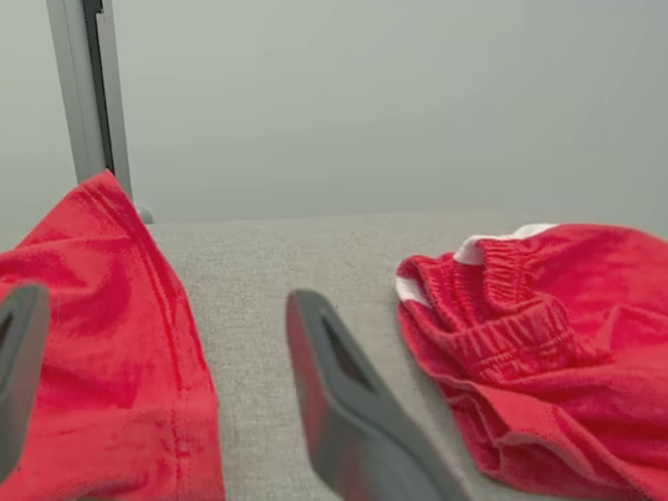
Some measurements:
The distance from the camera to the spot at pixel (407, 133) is 72.1 centimeters.
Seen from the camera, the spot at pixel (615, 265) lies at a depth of 33.0 centimeters.
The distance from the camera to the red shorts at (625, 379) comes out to 24.0 centimeters.
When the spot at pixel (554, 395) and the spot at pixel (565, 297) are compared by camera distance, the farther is the spot at pixel (565, 297).
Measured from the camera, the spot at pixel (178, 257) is 38.1 centimeters away.
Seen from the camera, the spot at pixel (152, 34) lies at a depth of 62.8 centimeters.
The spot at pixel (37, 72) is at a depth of 61.5 centimeters.
